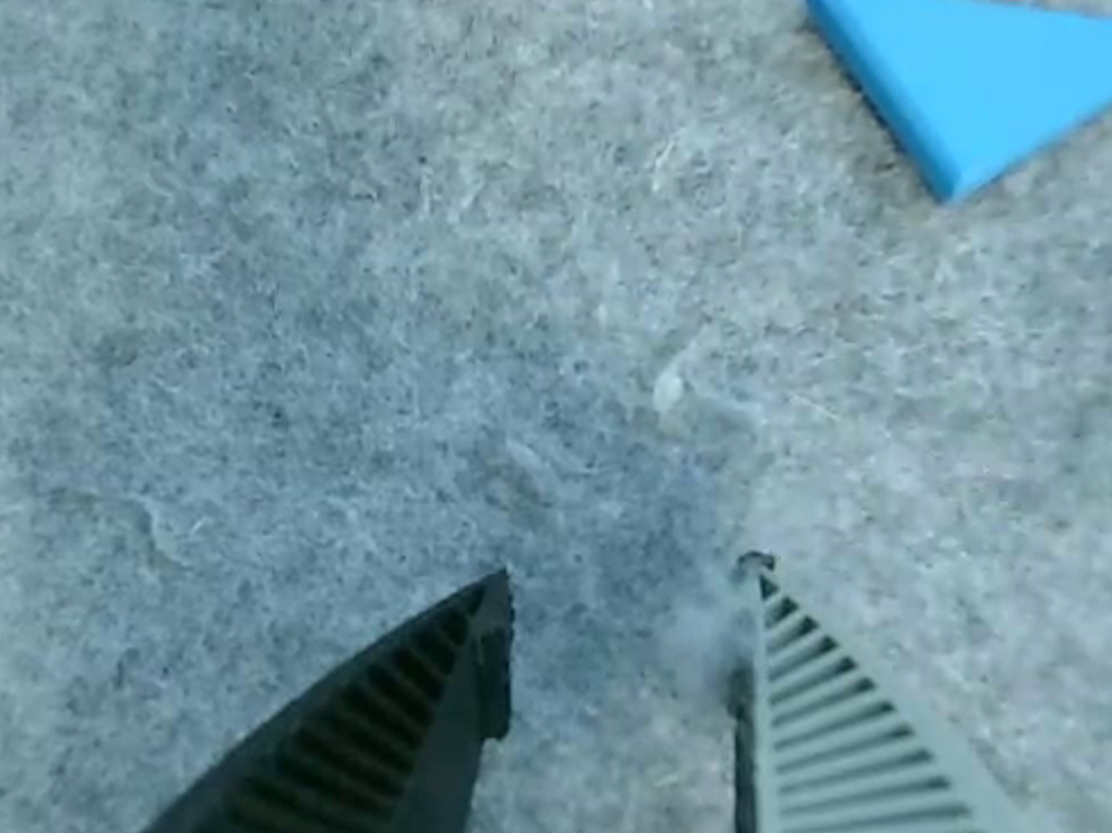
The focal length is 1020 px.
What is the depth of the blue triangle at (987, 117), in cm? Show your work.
Actual span ≈ 2.3 cm
Endpoints: (977, 188), (1005, 6)
Span in the image = √((1005 − 977)² + (188 − 6)²) = 184 px
Depth = focal length × actual span ÷ span in the image = 1020 × 2.3 ÷ 184 = 12.8 cm
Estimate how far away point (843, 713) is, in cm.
9.2
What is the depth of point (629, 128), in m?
0.142
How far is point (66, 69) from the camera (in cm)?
15.4
